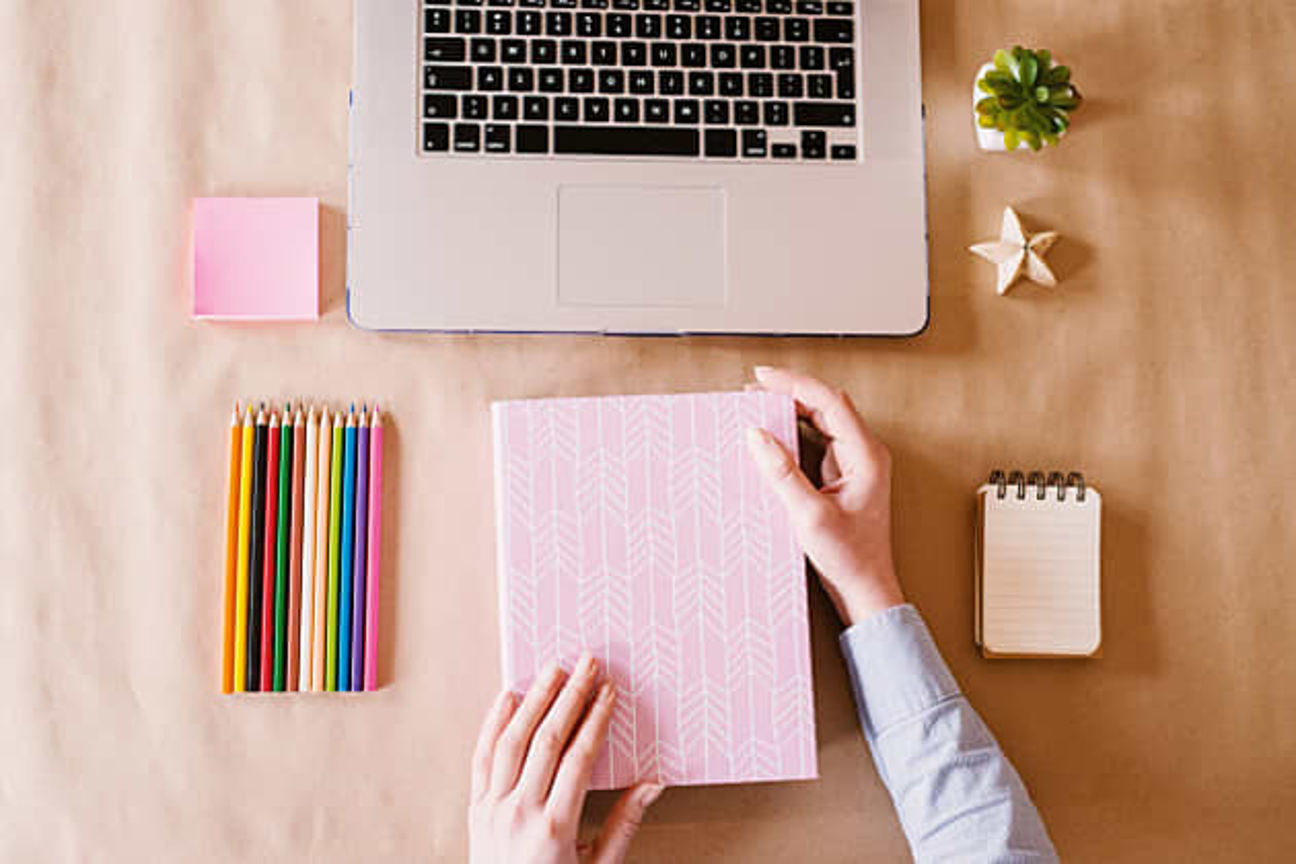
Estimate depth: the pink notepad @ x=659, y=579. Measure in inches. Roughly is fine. I'd say 34 in.
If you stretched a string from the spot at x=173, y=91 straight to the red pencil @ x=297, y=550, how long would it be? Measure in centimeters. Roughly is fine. That's roughly 30 cm.
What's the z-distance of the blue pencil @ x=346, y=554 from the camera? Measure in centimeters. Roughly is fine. Looks like 89 cm.
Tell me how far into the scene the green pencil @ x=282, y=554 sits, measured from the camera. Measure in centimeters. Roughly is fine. Approximately 89 cm.
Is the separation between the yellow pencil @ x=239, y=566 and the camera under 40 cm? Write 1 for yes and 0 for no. 0
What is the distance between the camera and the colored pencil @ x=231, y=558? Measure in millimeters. Somewhere near 889 mm.
